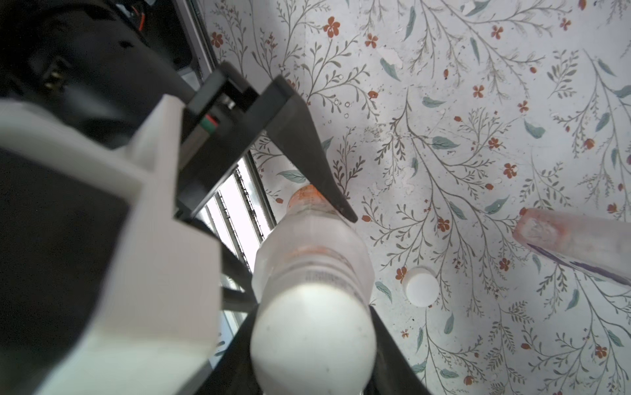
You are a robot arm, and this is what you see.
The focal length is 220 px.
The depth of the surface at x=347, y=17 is 0.245 m.
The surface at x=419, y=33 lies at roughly 0.246 m from the camera.
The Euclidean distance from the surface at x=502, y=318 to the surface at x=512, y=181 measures 0.156 m.
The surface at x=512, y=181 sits 0.258 m from the camera.
